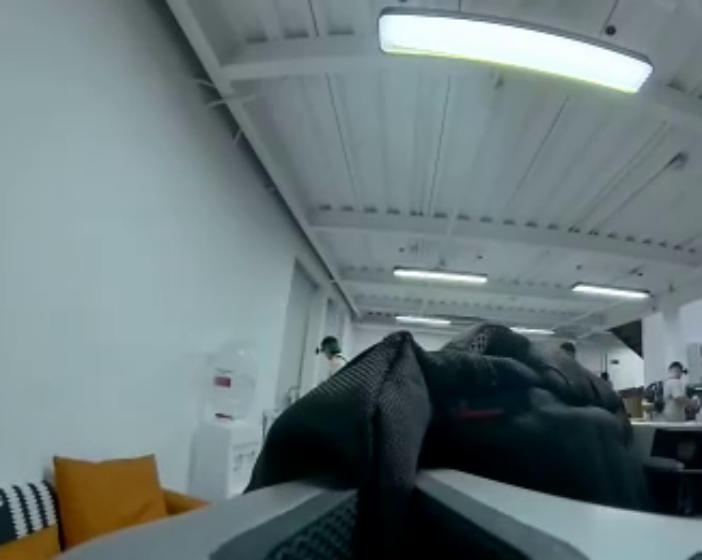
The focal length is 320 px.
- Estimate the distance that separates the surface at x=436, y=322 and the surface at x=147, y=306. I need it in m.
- 4.47 m
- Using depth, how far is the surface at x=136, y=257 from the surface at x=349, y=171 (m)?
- 1.86 m
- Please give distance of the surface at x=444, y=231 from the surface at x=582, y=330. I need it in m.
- 3.43 m
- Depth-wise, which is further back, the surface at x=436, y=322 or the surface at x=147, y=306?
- the surface at x=436, y=322
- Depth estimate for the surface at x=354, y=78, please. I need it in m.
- 1.83 m
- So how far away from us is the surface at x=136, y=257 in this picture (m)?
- 1.44 m
